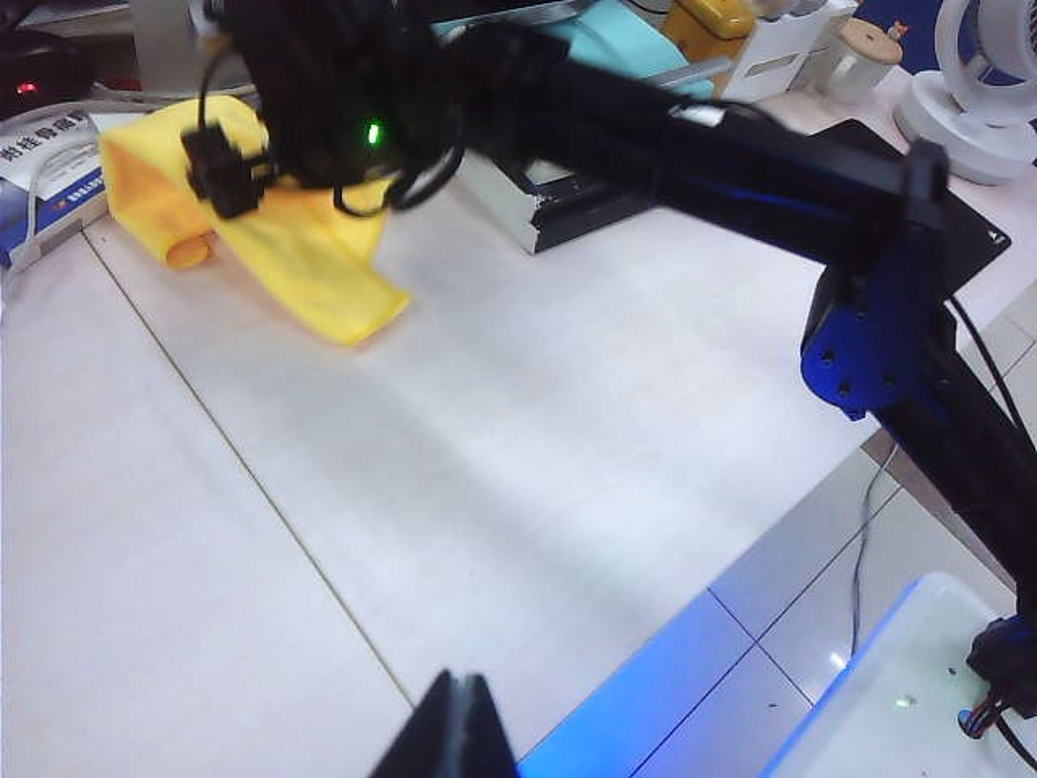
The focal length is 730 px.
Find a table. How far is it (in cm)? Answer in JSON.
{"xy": [533, 470], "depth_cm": 55.3}
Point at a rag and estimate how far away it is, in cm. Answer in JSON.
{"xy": [294, 242], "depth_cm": 56.7}
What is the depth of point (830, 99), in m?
1.060
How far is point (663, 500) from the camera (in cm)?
57.1
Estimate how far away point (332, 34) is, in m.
0.381
